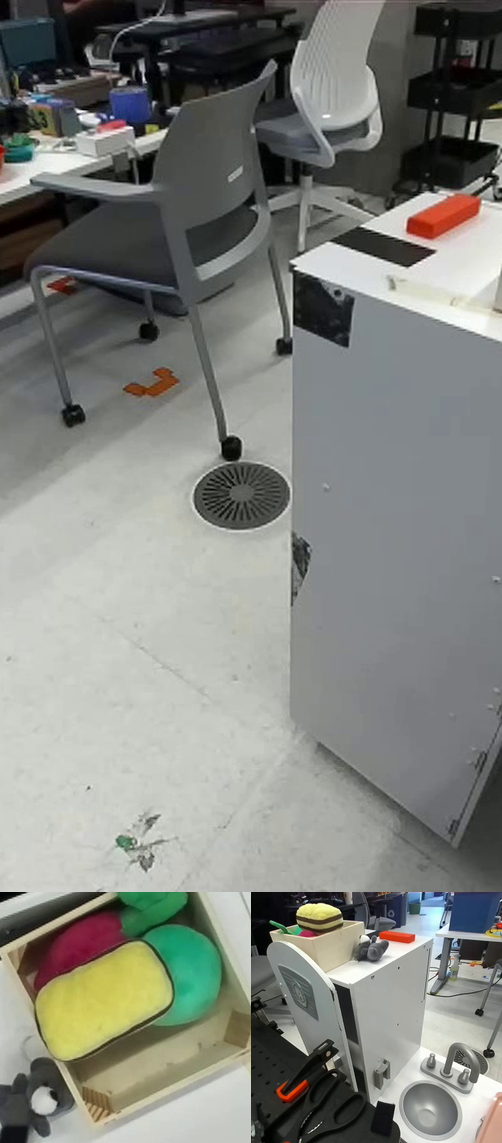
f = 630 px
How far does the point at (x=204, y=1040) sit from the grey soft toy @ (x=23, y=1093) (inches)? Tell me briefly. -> Around 5.3 in, point to point.
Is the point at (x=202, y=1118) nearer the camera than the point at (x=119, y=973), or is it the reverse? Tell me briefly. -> The point at (x=119, y=973) is in front.
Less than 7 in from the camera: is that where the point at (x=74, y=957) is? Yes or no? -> No.
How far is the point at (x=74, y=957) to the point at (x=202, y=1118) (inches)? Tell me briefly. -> Looks like 6.3 in.
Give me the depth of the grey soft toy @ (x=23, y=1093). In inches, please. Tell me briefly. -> Somewhere near 17.0 in.
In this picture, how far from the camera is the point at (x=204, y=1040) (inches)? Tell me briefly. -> 18.1 in from the camera.
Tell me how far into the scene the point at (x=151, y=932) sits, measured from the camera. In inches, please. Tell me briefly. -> The point at (x=151, y=932) sits about 16.0 in away.
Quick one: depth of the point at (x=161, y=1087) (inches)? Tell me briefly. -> I'd say 16.5 in.
